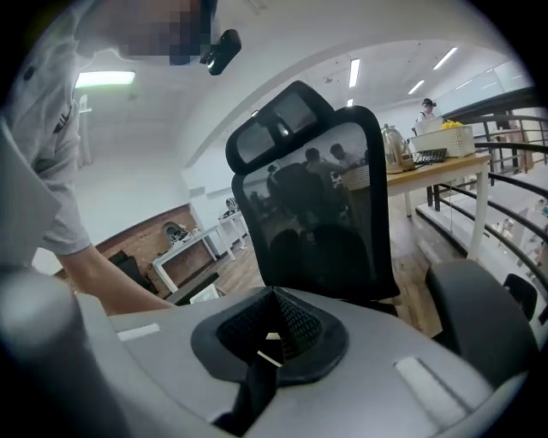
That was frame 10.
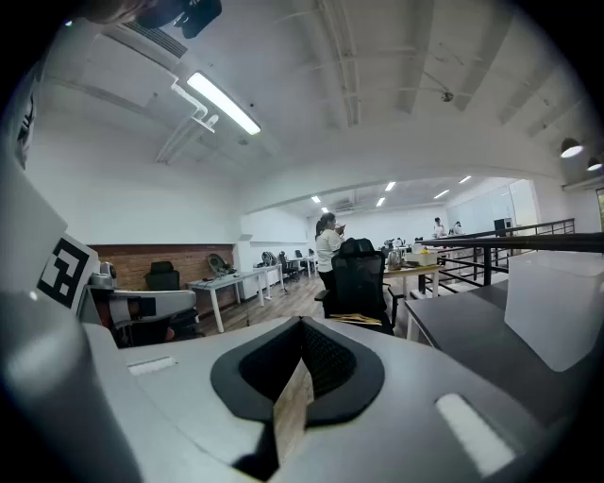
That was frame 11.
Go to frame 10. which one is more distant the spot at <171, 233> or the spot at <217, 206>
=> the spot at <217, 206>
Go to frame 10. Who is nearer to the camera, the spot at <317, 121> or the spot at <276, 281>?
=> the spot at <317, 121>
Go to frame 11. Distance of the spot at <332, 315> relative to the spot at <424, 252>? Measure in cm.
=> 131.0 centimetres
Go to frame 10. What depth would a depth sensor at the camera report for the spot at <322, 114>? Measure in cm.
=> 24.8 centimetres
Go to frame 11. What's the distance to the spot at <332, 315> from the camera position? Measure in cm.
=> 124.7 centimetres
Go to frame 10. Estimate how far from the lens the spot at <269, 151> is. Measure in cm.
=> 36.4 centimetres
